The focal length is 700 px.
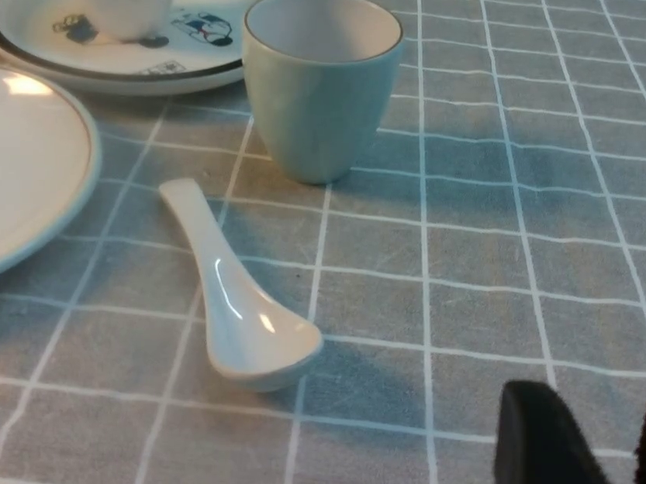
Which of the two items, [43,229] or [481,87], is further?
[481,87]

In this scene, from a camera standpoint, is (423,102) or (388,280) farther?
(423,102)

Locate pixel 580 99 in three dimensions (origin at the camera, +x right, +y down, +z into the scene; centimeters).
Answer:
(16.0, -8.9, 43.6)

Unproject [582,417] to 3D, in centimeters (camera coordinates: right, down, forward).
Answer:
(9.7, 6.6, 26.2)

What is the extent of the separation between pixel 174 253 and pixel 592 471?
0.247m

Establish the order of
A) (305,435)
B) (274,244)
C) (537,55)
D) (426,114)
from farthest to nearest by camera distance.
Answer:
(537,55) → (426,114) → (274,244) → (305,435)

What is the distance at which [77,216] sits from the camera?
325mm

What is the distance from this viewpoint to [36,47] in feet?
1.364

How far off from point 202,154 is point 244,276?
101 millimetres

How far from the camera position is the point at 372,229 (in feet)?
1.093

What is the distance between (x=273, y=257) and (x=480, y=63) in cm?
23.0

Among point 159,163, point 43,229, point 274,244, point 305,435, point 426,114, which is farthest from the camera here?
point 426,114

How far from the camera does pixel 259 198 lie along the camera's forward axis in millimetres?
344

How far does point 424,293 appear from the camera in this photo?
0.997ft

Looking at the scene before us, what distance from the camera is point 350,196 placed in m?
0.350

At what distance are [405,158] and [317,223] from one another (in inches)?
2.92

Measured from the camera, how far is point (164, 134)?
378 mm

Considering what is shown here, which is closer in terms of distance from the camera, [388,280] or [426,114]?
[388,280]

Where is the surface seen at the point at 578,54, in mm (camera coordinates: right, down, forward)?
(176, -129, 481)

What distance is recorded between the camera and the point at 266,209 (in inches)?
13.33

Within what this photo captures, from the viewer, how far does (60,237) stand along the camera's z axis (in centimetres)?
31.5

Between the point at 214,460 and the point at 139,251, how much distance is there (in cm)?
10.9

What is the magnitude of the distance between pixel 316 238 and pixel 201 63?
0.520 feet
